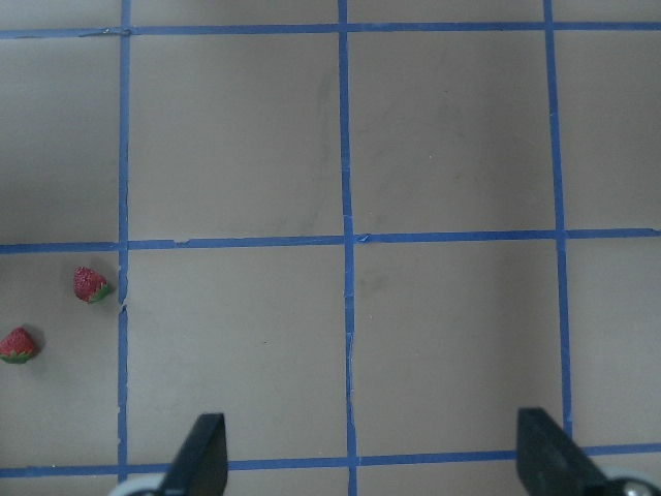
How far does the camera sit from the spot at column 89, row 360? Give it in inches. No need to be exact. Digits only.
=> 20
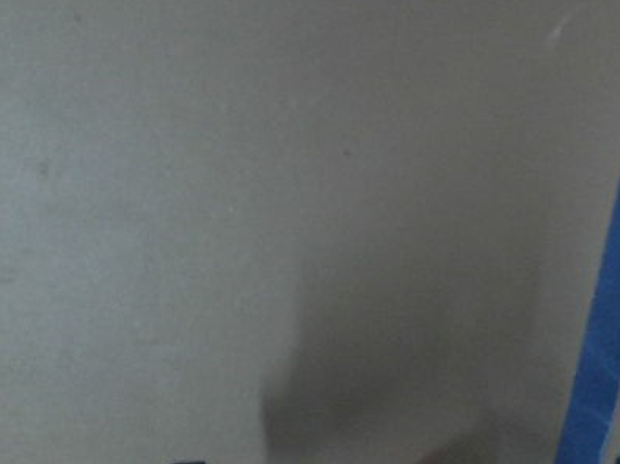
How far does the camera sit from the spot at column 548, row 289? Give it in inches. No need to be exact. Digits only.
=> 6
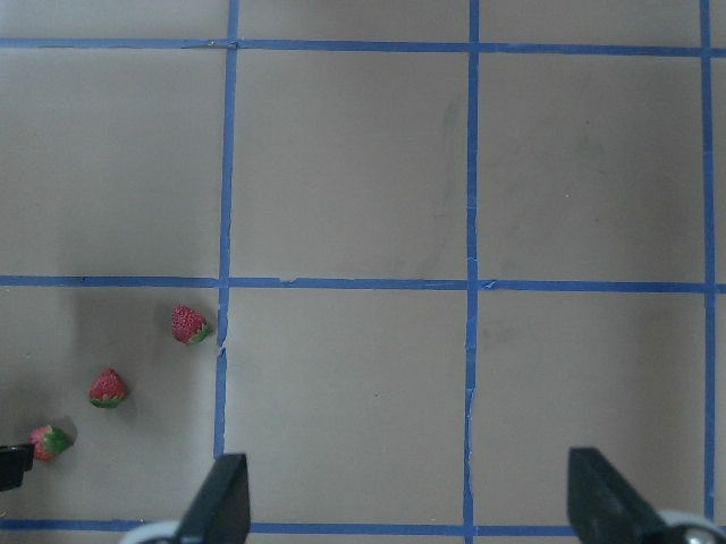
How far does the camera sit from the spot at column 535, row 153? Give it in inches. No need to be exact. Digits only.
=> 21
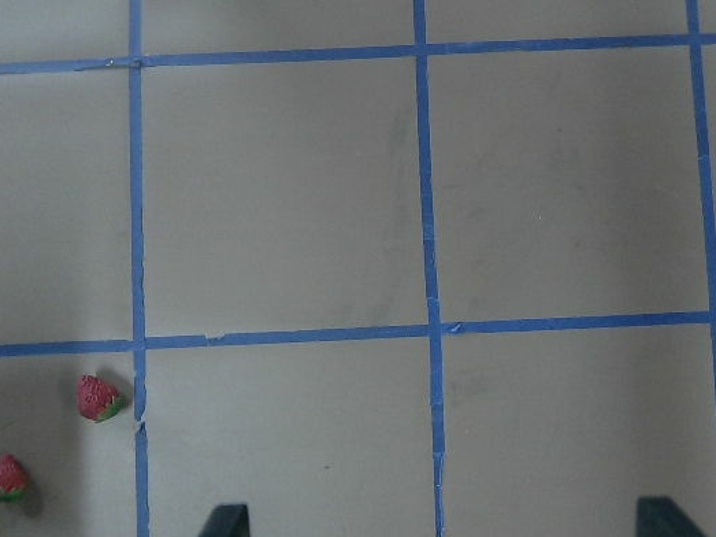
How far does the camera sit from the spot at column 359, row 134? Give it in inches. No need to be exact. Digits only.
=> 21
